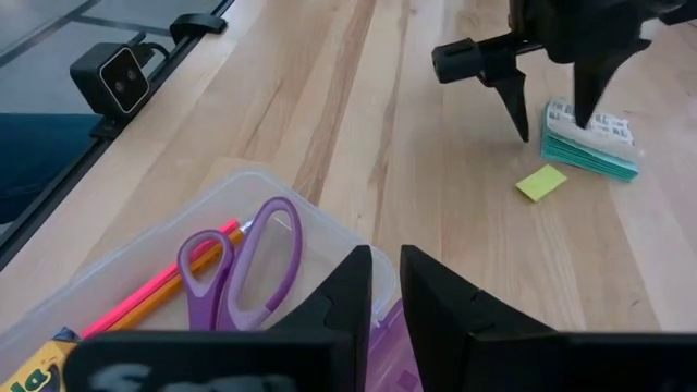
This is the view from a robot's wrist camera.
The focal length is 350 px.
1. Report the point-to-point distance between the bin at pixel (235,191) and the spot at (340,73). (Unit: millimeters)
Just about 179 mm.
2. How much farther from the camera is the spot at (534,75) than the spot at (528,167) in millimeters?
Roughly 87 mm farther from the camera.
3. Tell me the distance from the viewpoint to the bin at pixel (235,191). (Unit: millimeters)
Maybe 270 mm.
